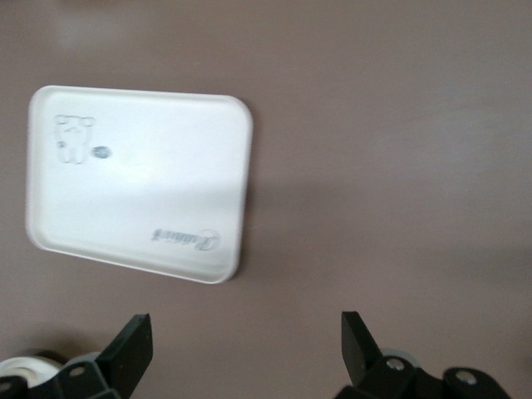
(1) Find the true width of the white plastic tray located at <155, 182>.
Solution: 22.3 cm
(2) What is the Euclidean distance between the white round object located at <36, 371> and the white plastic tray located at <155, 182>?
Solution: 31.1 cm
